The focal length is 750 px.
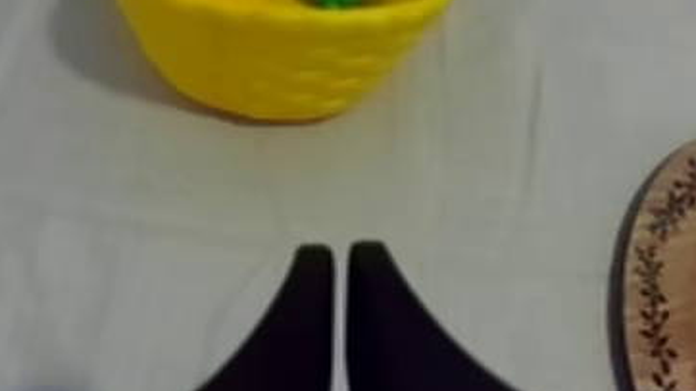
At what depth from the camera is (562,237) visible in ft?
1.466

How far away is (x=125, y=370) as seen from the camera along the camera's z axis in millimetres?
372

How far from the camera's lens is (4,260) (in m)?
0.387

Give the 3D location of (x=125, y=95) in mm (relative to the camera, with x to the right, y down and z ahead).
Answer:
(-137, -61, 445)

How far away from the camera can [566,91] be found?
0.500 meters

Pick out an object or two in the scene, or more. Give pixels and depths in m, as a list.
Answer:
- basket [262, 58]: 0.380 m

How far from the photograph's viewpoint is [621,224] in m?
0.457

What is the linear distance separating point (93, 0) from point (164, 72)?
0.097 m

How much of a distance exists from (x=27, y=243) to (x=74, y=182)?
4.6 centimetres

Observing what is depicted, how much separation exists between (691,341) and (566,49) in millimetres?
226

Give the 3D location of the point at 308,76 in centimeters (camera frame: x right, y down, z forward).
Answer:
(-2.1, -6.4, 39.7)

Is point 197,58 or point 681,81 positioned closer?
point 197,58

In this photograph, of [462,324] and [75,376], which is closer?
[75,376]

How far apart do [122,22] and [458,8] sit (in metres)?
0.236

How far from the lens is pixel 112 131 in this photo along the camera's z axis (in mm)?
432

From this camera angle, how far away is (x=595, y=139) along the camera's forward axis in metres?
0.486

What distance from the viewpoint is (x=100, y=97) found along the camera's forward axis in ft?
1.445
